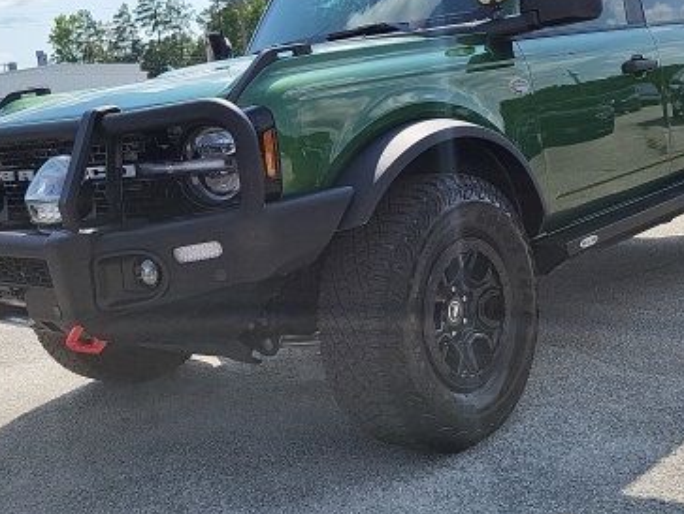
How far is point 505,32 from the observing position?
135 inches

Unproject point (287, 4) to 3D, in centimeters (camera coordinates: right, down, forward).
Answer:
(-26, -119, 444)

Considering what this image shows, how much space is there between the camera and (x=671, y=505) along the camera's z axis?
263cm

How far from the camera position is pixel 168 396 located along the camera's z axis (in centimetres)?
412

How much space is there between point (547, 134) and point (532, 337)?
0.83 m

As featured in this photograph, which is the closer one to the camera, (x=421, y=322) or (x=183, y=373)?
(x=421, y=322)

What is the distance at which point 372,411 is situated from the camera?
9.63 ft

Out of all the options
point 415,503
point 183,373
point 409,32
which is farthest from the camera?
point 183,373

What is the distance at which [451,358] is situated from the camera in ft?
10.3

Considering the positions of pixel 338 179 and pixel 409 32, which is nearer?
pixel 338 179

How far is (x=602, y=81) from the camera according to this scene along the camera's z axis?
3927 mm

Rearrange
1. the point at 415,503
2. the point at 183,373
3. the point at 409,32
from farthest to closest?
the point at 183,373, the point at 409,32, the point at 415,503

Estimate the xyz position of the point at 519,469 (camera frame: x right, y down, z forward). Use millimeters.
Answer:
(544, 650, 2965)

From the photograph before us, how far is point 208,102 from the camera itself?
8.60 feet

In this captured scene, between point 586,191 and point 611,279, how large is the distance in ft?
4.99

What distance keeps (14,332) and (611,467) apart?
381cm

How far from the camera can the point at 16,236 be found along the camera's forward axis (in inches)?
112

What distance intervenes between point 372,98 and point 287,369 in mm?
1678

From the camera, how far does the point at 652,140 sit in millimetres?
4300

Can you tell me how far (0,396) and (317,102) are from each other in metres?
2.34

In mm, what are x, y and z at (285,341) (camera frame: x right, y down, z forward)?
(-186, 278, 3198)

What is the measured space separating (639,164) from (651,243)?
2.15 m
